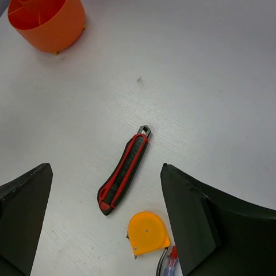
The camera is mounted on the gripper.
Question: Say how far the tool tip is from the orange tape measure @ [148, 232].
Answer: Around 0.222 m to the orange tape measure @ [148, 232].

